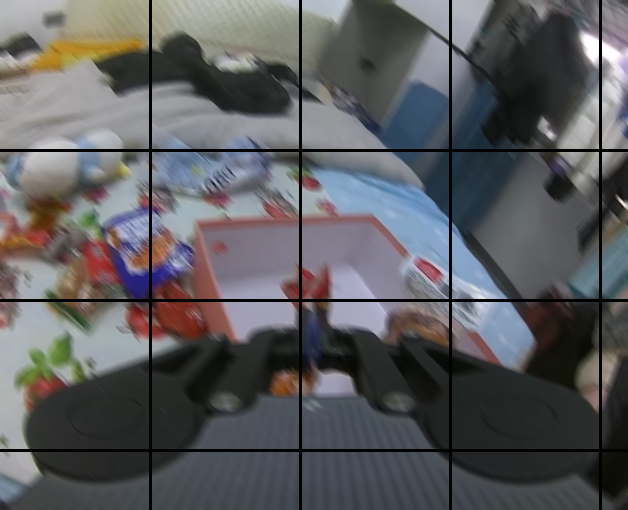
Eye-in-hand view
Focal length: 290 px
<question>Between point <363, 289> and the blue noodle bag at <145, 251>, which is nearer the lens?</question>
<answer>the blue noodle bag at <145, 251></answer>
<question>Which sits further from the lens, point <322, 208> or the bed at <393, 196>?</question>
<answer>The bed at <393, 196> is deeper.</answer>
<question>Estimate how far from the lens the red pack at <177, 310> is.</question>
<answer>Estimated at 351mm.</answer>
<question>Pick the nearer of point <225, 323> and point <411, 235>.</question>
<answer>Point <225, 323> is the nearer one.</answer>
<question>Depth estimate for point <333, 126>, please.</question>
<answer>Roughly 938mm from the viewpoint.</answer>
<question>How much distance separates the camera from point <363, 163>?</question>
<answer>About 878mm.</answer>
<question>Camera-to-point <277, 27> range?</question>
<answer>Around 1493mm.</answer>
